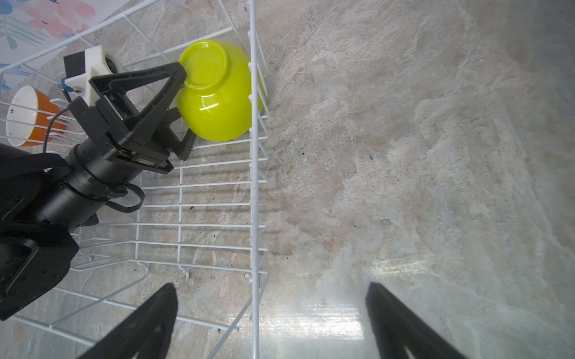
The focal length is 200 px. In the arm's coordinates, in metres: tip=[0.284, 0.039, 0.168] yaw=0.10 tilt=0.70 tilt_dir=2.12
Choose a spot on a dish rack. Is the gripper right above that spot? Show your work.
Dish rack: pixel (100, 253)
Where the gripper would land: (315, 244)
Gap right in the picture ≈ -0.387 m
Gap up in the picture ≈ -0.033 m
Picture right, in the arm's axes = (cos(yaw), sin(yaw)) = (cos(0.10), sin(0.10)) = (0.995, 0.100)
Picture up, in the arm's axes = (-sin(yaw), cos(yaw)) = (-0.100, 0.995)
Move = gap right · picture right + gap up · picture up = -0.387 · (0.995, 0.100) + (-0.033) · (-0.100, 0.995) = (-0.382, -0.072) m
New position = tip + move = (0.284, 0.039) + (-0.382, -0.072) = (-0.098, -0.033) m
Length of the move = √((-0.382)² + (-0.072)²) = 0.389 m
Lined up (within 0.02 m)? 0.389 ≥ 0.02, so no
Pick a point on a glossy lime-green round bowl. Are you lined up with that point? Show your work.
Glossy lime-green round bowl: pixel (212, 101)
Where the gripper would land: (315, 244)
Gap right in the picture ≈ -0.089 m
Gap up in the picture ≈ 0.145 m
Picture right, in the arm's axes = (cos(yaw), sin(yaw)) = (cos(0.10), sin(0.10)) = (0.995, 0.100)
Picture up, in the arm's axes = (-sin(yaw), cos(yaw)) = (-0.100, 0.995)
Move = gap right · picture right + gap up · picture up = -0.089 · (0.995, 0.100) + 0.145 · (-0.100, 0.995) = (-0.103, 0.135) m
New position = tip + move = (0.284, 0.039) + (-0.103, 0.135) = (0.181, 0.174) m
Length of the move = √((-0.103)² + 0.135²) = 0.170 m
Lined up (within 0.02 m)? 0.170 ≥ 0.02, so no
